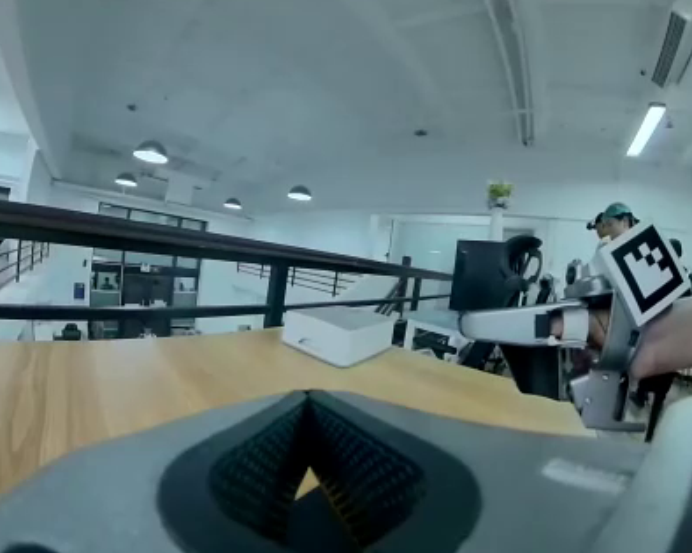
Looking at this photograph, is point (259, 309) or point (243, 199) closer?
point (259, 309)

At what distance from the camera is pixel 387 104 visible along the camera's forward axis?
375.2 cm

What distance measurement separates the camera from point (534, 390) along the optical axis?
22.5 centimetres

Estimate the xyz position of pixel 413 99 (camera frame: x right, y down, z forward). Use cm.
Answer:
(109.8, -266.0, 355.6)

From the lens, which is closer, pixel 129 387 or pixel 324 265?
pixel 129 387

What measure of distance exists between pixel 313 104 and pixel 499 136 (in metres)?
3.334

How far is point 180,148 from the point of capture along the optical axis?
479.3 cm

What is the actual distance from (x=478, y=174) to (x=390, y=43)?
2861 millimetres

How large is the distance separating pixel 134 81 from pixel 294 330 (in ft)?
15.363

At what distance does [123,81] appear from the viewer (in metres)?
2.527

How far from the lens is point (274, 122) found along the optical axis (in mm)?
4268

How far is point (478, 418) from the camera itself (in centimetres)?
41.8

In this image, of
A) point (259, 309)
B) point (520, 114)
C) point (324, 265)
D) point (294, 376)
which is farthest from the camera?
point (520, 114)

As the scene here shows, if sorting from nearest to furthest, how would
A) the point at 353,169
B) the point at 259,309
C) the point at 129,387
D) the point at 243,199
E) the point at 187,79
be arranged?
the point at 129,387 → the point at 259,309 → the point at 187,79 → the point at 353,169 → the point at 243,199

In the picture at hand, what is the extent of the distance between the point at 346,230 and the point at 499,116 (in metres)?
3.669

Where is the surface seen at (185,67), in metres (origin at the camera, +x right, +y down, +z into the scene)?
(-2.125, -2.913, 2.619)

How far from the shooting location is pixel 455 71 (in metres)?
2.847

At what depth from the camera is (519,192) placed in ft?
13.793

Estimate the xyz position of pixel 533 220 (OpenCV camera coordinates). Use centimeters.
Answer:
(338.8, -96.1, 433.0)

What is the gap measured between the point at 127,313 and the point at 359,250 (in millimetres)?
5400

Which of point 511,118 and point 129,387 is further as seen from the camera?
point 511,118

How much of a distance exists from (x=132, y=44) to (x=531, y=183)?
6.337 m

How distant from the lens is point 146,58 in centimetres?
225.1
